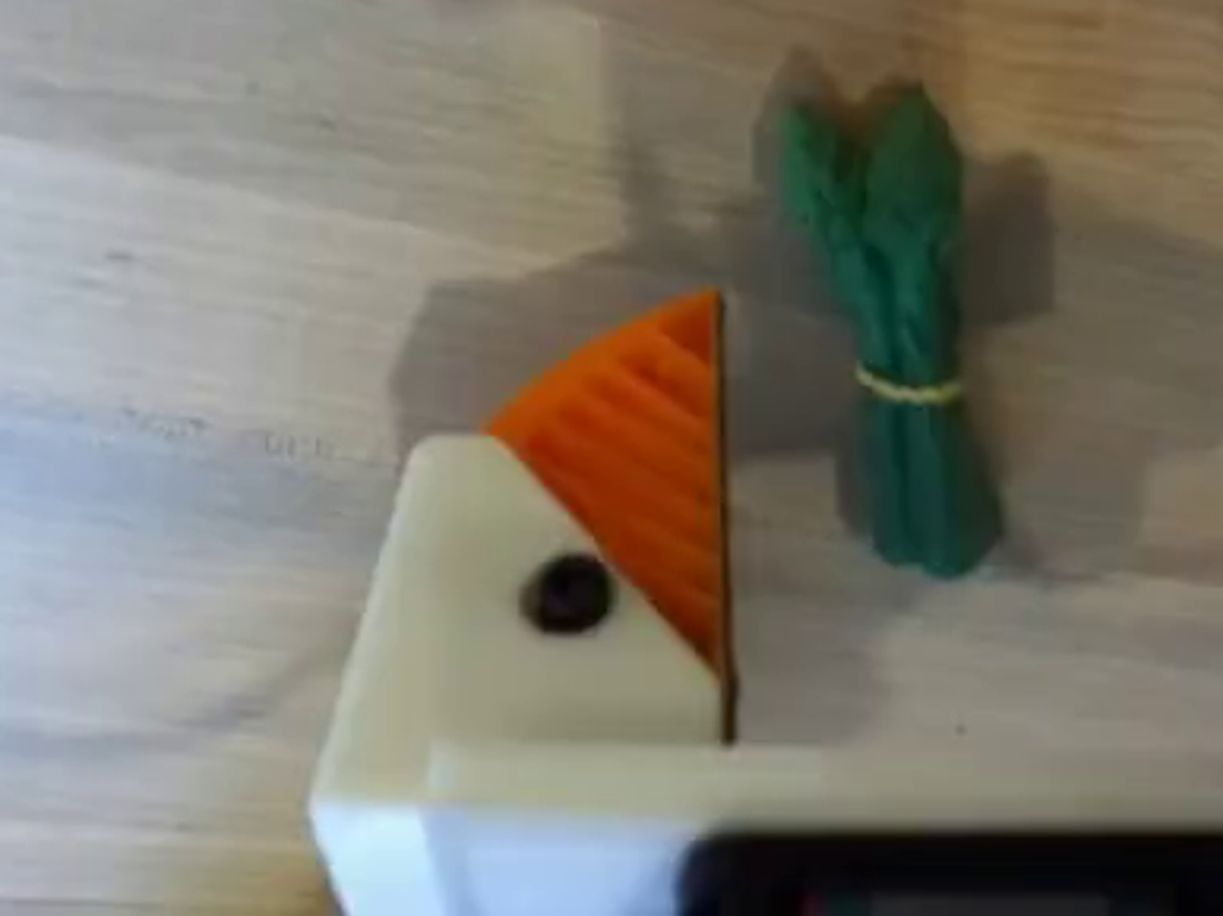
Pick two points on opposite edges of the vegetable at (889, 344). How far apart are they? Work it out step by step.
Actual span ≈ 9.6 cm
Endpoints: (862, 103), (914, 568)
Span in pixels = √((914 − 862)² + (568 − 103)²) = 468 px
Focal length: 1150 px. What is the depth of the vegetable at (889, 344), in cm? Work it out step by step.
Depth = focal length × actual span / span in pixels = 1150 × 9.6 / 468 = 23.6 cm
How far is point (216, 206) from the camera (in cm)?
21.1
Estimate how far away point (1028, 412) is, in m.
0.257
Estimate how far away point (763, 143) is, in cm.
23.1
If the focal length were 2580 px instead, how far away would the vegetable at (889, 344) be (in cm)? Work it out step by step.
Depth = focal length × actual span / span in pixels = 2580 × 9.6 / 468 = 52.9 cm
